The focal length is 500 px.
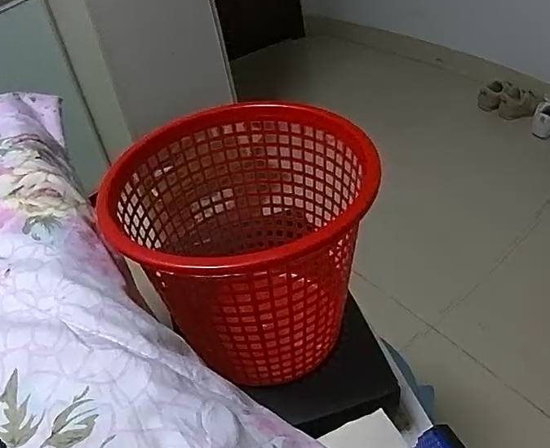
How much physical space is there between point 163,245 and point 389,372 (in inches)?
9.05

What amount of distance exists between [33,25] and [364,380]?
120.7 cm

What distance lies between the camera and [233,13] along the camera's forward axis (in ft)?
7.310

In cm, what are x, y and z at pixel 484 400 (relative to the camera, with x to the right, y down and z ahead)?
(41.6, 32.3, 87.4)

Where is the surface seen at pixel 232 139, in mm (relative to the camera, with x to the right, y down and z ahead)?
(-36, -76, 447)

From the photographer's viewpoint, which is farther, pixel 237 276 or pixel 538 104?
pixel 538 104

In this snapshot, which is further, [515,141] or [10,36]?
[515,141]

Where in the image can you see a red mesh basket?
(248,242)

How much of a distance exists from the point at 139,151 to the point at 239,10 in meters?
2.068

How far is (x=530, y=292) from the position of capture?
3.474ft

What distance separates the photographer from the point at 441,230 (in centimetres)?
124.7

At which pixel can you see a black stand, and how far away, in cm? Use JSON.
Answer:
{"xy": [346, 365], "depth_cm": 43.5}

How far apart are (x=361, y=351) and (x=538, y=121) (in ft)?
4.715

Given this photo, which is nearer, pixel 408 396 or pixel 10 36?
pixel 408 396

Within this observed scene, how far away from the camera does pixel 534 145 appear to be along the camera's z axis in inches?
59.24

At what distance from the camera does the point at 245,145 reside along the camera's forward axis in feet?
1.477

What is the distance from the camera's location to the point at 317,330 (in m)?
0.387

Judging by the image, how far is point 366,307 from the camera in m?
1.085

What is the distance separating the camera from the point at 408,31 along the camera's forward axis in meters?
2.074
